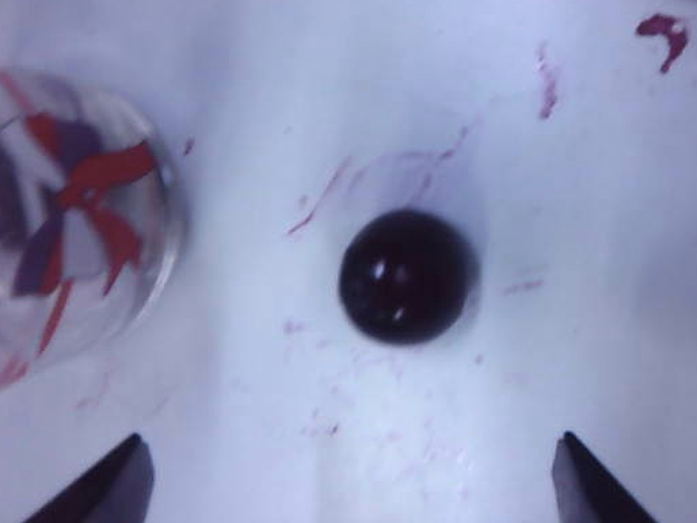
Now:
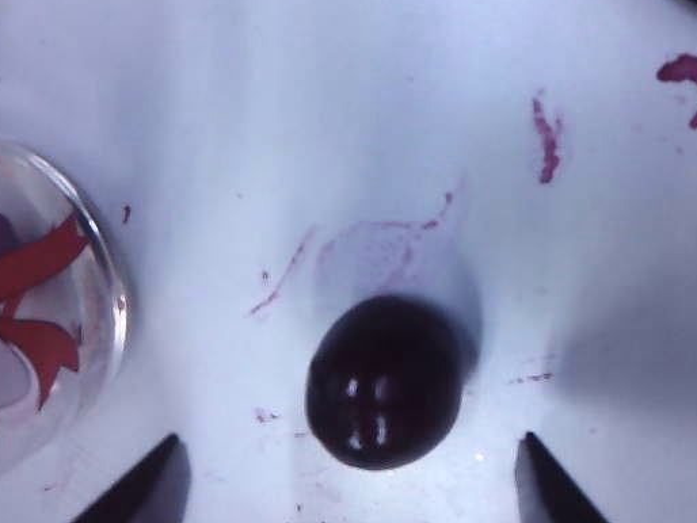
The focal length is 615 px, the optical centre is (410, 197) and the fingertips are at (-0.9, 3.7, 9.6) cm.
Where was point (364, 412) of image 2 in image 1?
[387, 293]
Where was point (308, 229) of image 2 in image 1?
[343, 160]
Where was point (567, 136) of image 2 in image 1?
[563, 80]
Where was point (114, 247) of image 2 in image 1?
[174, 176]
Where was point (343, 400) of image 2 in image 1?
[371, 281]
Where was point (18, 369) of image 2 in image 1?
[97, 249]
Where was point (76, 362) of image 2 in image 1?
[137, 261]
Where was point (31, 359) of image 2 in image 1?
[107, 245]
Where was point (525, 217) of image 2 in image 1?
[526, 147]
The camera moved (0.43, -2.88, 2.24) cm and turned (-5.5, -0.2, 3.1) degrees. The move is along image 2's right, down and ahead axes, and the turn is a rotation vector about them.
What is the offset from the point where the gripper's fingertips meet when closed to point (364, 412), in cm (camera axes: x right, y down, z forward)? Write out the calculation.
Same point in image 1: (387, 293)
Lens distortion: small
Corrected for the turn = (387, 293) rotated by (5.5, 0.2, -3.1) degrees = (393, 234)
Disparity in y = 234 - 412 = -178 px
Pixels from centre = 234 - 197 = 37 px
Depth = (focal length × move down - pixels from centre × move ahead) / disparity = (615 × (-2.88) - 37 × 2.24) / (-178) = (-1771.2 - 82.88) / (-178) = -1854.08 / (-178) = 10.4 cm
Right of the camera = (x - centre x) × depth / focal length = (364 - 410) × 10.4 / 615 = -0.8 cm
Down from the camera = (y - centre y) × depth / focal length = (412 - 197) × 10.4 / 615 = 3.6 cm
Offset = (right, down, depth) - fingertips = (-0.8, 3.6, 10.4) - (-0.9, 3.7, 9.6) = (0.1, -0.1, 0.8) cm
Would the fingertips close on that exact spot? maybe
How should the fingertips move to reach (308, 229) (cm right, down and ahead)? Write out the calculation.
Same point in image 1: (343, 160)
Lens distortion: small
Corrected for the turn = (343, 160) rotated by (5.5, 0.2, -3.1) degrees = (341, 104)
Disparity in y = 104 - 229 = -125 px
Pixels from centre = 104 - 197 = -93 px
Depth = (focal length × move down - pixels from centre × move ahead) / disparity = (615 × (-2.88) - (-93) × 2.24) / (-125) = (-1771.2 - (-208.32)) / (-125) = -1562.88 / (-125) = 12.5 cm
Right of the camera = (x - centre x) × depth / focal length = (308 - 410) × 12.5 / 615 = -2.1 cm
Down from the camera = (y - centre y) × depth / focal length = (229 - 197) × 12.5 / 615 = 0.7 cm
Offset = (right, down, depth) - fingertips = (-2.1, 0.7, 12.5) - (-0.9, 3.7, 9.6) = (-1.2, -3.0, 2.9) cm
Would the fingertips close on that exact spot? no
